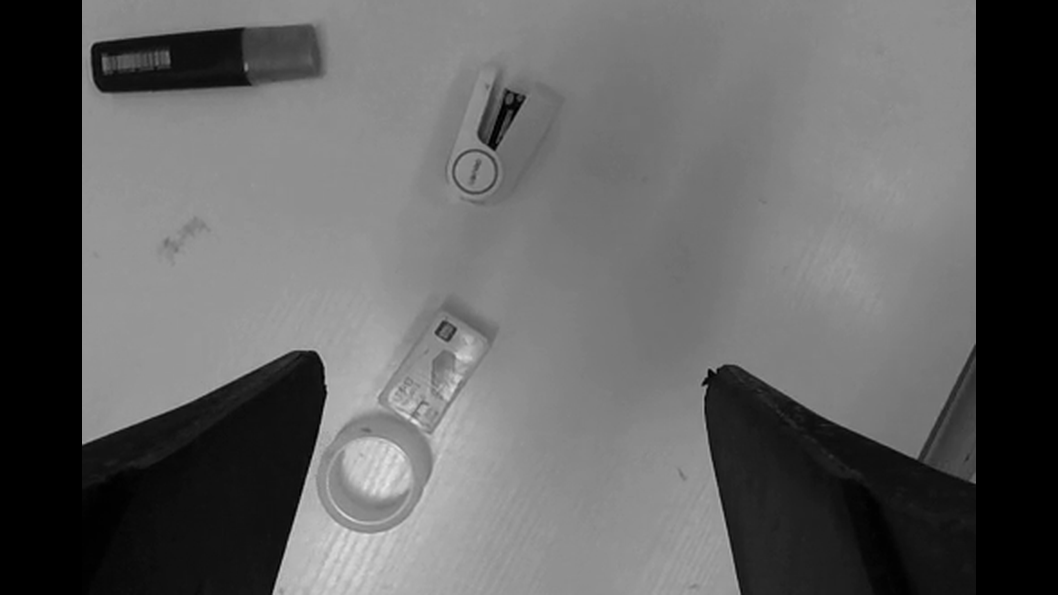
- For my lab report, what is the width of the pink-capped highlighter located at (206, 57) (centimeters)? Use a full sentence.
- A grasp on the pink-capped highlighter located at (206, 57) requires a jaw opening of about 2.5 centimetres.
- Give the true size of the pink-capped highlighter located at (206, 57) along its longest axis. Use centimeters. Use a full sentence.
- Based on the photo, the length of the pink-capped highlighter located at (206, 57) is estimated at 10.7 centimetres.
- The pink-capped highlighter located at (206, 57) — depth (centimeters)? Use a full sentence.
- From the lens, the pink-capped highlighter located at (206, 57) is about 32.8 centimetres away.
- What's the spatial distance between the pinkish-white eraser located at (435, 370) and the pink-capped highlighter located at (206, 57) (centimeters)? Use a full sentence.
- distance from the pinkish-white eraser located at (435, 370) to the pink-capped highlighter located at (206, 57) is roughly 18.2 centimetres
